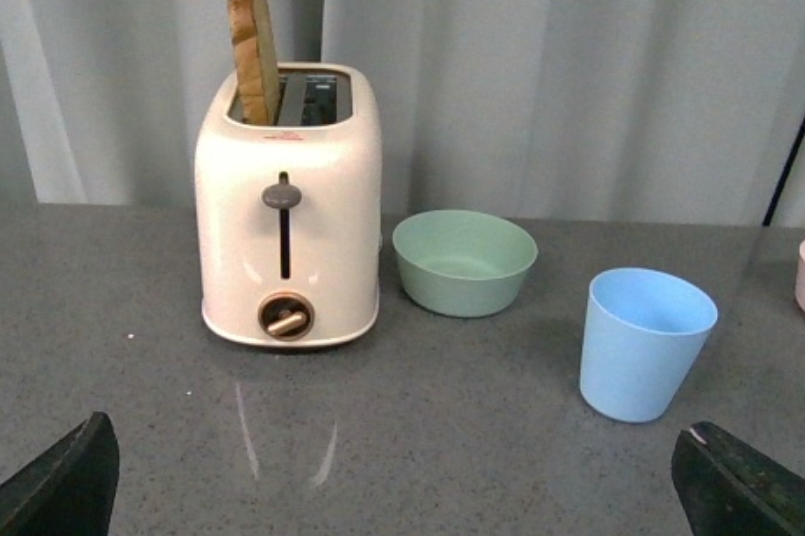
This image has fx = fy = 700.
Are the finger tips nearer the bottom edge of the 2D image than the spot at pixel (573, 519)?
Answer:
No.
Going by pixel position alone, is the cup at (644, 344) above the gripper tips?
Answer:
Yes.
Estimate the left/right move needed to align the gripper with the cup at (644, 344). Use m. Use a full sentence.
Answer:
Seen from the wrist camera, the cup at (644, 344) is offset from the fingertips by 0.185 m right.
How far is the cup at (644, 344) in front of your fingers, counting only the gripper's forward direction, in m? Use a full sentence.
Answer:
Looking down the gripper's axis, the fingertips are behind the cup at (644, 344) by 0.276 m.
